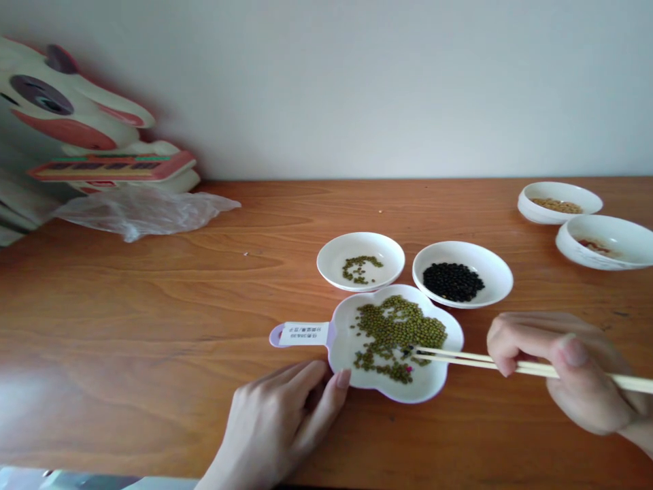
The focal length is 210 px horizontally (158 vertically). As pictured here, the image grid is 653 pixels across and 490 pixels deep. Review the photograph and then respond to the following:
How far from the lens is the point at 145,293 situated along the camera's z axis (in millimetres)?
387

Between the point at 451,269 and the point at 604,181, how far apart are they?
1.479ft

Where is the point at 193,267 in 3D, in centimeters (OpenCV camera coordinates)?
(-21.2, 4.9, 40.5)

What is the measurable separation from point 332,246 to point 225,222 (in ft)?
0.893

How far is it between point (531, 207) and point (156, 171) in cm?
68.6

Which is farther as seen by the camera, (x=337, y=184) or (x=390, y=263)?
(x=337, y=184)

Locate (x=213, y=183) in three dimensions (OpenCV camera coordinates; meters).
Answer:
(-0.269, -0.204, 0.599)

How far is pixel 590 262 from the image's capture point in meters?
0.215

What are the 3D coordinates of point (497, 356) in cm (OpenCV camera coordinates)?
(11.9, 10.4, 12.6)

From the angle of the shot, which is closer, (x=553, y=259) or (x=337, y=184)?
(x=553, y=259)

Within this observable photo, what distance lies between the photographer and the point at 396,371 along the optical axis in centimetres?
21.6

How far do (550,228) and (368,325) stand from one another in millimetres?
389

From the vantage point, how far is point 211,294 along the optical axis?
1.174 ft

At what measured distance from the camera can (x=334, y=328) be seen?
0.236 metres

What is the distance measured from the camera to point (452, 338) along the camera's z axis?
214mm

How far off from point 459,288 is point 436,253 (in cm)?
7.0

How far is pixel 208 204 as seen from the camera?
1.584 ft

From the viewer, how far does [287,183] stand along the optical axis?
1.810ft

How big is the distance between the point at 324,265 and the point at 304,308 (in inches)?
3.31

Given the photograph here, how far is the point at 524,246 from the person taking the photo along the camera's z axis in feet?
0.960
